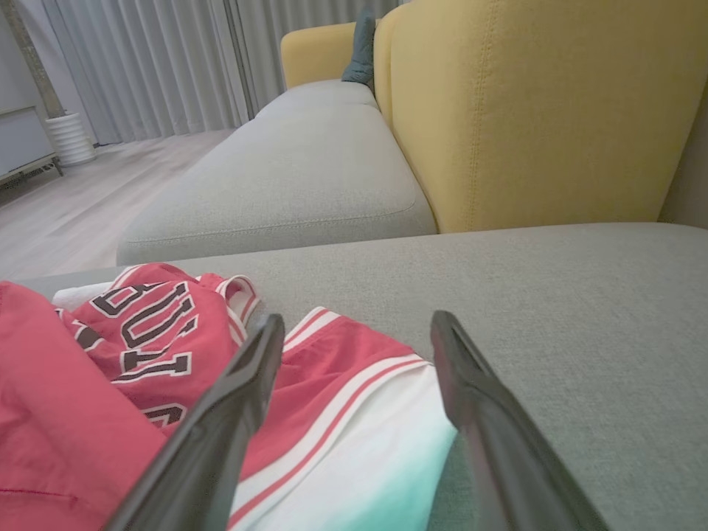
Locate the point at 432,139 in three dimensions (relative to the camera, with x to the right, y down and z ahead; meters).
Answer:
(0.135, -0.216, 0.645)

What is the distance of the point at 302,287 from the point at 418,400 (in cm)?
17.4

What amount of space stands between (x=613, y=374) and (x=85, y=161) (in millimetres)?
3709

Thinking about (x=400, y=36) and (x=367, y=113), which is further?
(x=367, y=113)

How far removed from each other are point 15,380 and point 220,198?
1.625 ft

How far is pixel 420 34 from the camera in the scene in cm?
74.1

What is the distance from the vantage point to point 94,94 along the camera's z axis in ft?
11.166

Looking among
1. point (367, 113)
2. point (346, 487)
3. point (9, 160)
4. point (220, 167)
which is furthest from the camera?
point (9, 160)

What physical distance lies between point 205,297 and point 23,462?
0.125m

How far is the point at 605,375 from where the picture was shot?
21.6 centimetres

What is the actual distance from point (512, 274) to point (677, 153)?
36.2 centimetres

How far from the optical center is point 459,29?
48.1 cm

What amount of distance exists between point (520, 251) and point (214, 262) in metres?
0.335

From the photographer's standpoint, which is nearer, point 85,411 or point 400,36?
point 85,411

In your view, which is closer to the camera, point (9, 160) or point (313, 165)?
point (313, 165)

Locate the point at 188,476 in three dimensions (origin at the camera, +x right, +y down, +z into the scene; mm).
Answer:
(-28, 36, 58)

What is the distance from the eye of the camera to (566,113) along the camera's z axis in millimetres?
450

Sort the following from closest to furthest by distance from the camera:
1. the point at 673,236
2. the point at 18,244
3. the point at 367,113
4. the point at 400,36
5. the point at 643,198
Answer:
1. the point at 673,236
2. the point at 643,198
3. the point at 400,36
4. the point at 367,113
5. the point at 18,244

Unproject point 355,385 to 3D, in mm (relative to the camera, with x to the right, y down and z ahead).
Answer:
(1, 68, 200)

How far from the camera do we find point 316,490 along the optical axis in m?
0.146

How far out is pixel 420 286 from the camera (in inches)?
12.40

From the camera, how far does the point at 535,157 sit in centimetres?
47.8

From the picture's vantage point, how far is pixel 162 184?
2146mm
